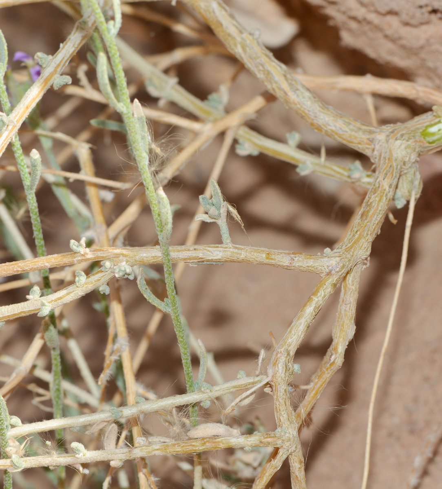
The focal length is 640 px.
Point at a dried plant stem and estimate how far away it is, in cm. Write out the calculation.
Pixel: (115, 300)
Endpoints: (86, 146), (147, 488)
Size in the image = sqrt((147 - 86)^2 + (488 - 146)^2) = 347 px
Physical size ≈ 8.8 cm
Depth = focal length * physical size / size in the image = 640 * 8.8 / 347 = 16.2 cm
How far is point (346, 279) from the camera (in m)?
0.142
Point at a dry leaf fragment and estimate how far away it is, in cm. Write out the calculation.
Pixel: (212, 430)
Endpoints: (187, 431), (239, 430)
Size in the image = sqrt((239 - 187)^2 + (431 - 430)^2) = 52 px
Physical size ≈ 1.0 cm
Depth = focal length * physical size / size in the image = 640 * 1.0 / 52 = 12.3 cm
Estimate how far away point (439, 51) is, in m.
0.176
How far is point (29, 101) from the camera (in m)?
0.129
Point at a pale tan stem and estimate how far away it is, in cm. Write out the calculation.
Pixel: (135, 408)
Endpoints: (9, 432), (262, 379)
Size in the image = sqrt((262 - 9)^2 + (432 - 379)^2) = 258 px
Physical size ≈ 5.2 cm
Depth = focal length * physical size / size in the image = 640 * 5.2 / 258 = 12.9 cm
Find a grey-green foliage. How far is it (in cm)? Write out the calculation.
Pixel: (215, 210)
Endpoints: (210, 180), (224, 244)
Size in the image = sqrt((224 - 210)^2 + (244 - 180)^2) = 66 px
Physical size ≈ 1.2 cm
Depth = focal length * physical size / size in the image = 640 * 1.2 / 66 = 11.6 cm
